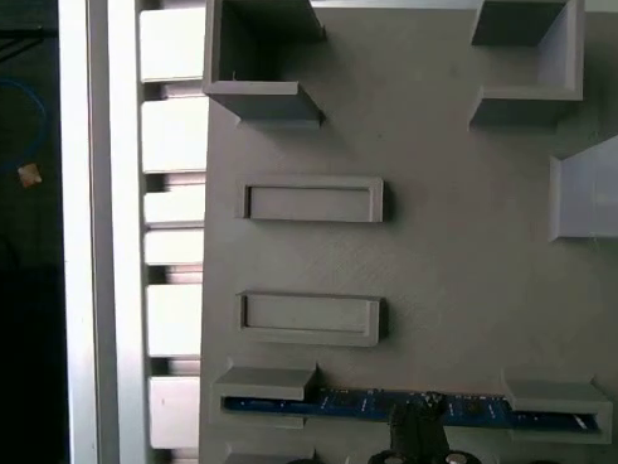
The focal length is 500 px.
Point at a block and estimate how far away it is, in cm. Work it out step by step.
Position in the image: (320, 319)
Edge pixels: (240, 315), (379, 322)
Size in pixels = sqrt((379 - 240)**2 + (322 - 315)**2) = 139 px
Actual size ~ 5.5 cm
Distance = focal length * actual size / size in pixels = 500 * 5.5 / 139 = 19.8 cm
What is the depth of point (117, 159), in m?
0.216
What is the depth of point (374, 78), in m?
0.203
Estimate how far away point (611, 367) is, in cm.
19.9
